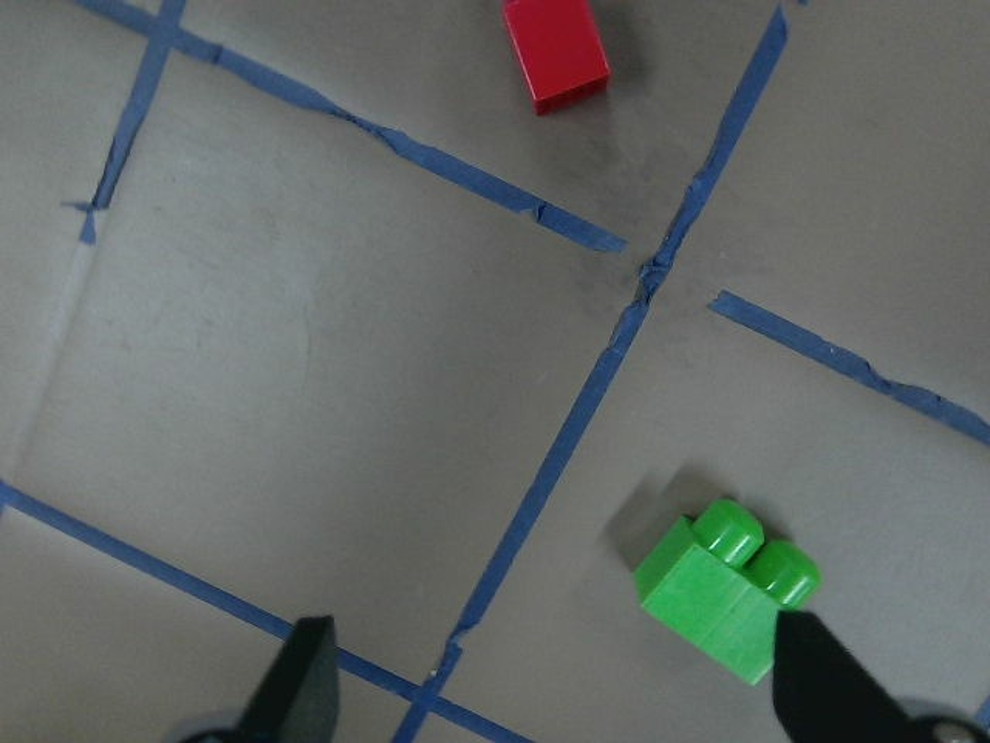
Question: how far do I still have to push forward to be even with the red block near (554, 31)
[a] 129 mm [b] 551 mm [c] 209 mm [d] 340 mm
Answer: a

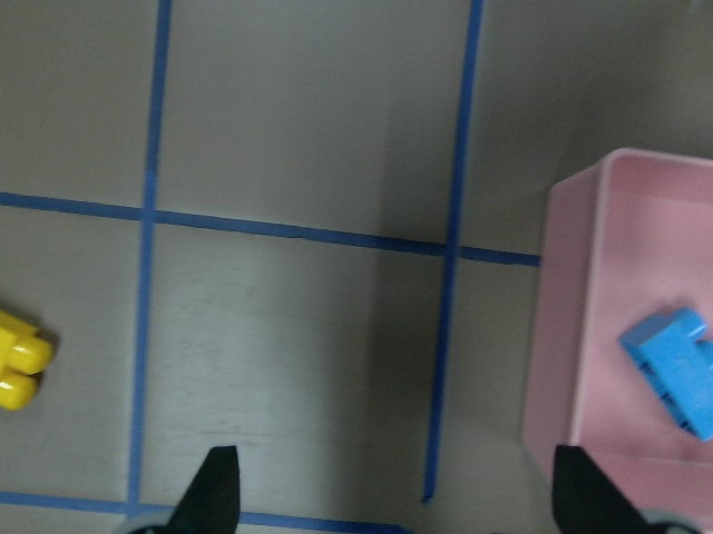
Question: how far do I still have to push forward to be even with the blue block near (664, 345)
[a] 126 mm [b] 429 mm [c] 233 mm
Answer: c

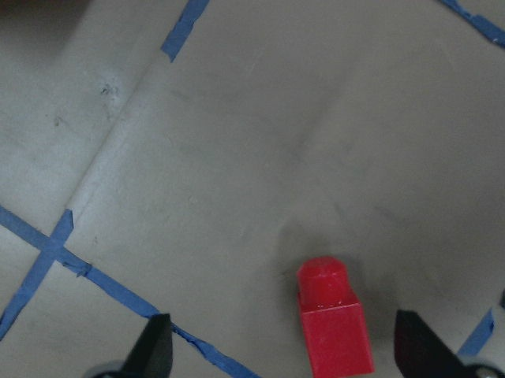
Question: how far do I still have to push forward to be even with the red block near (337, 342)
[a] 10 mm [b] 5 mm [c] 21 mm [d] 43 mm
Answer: c

